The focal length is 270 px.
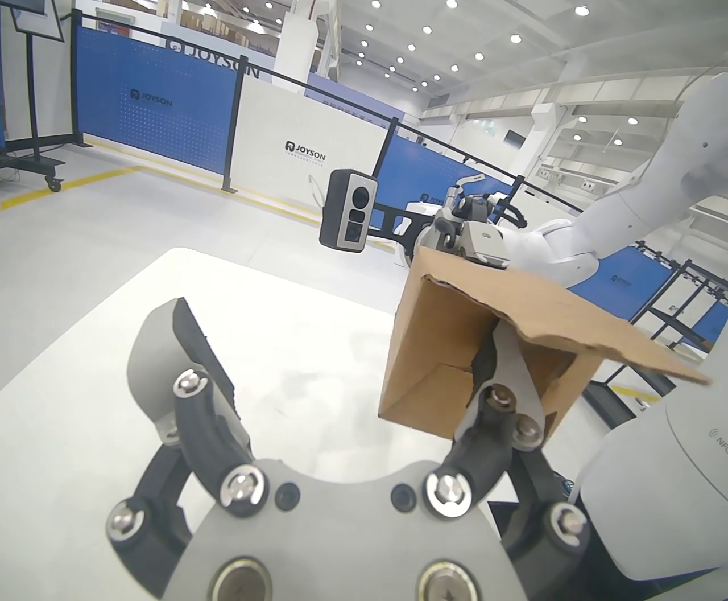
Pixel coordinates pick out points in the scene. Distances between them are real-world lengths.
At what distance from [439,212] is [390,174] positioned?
2.79 meters

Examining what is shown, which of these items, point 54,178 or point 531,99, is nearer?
point 54,178

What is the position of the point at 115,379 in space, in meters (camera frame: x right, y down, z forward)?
(-0.275, 0.088, 0.310)

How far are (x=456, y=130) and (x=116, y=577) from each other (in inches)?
253.27

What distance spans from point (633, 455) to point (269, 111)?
3.05m

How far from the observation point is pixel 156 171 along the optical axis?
8.439 ft

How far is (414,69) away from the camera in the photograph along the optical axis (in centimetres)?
512.2

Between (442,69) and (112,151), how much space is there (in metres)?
5.66

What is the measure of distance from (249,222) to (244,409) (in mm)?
2292

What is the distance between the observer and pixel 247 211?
251.1 centimetres

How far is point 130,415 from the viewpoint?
28.6 cm

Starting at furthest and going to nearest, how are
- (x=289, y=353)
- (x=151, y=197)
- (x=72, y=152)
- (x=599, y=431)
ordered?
1. (x=72, y=152)
2. (x=151, y=197)
3. (x=599, y=431)
4. (x=289, y=353)

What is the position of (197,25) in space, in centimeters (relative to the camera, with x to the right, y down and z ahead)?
(-207.3, -384.8, 340.2)

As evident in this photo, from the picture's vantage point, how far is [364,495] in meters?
0.06

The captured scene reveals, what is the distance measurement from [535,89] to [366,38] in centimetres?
319.2

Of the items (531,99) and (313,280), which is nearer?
(313,280)

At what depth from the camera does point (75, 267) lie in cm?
122.7

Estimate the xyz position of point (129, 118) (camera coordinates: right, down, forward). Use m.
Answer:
(-2.058, -1.764, 2.391)

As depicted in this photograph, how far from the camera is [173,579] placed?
44 millimetres

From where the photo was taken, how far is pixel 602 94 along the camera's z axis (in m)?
3.46

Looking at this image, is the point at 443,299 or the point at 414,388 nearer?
the point at 443,299

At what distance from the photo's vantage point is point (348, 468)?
33.2cm

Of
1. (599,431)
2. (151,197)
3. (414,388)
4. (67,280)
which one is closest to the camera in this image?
(414,388)
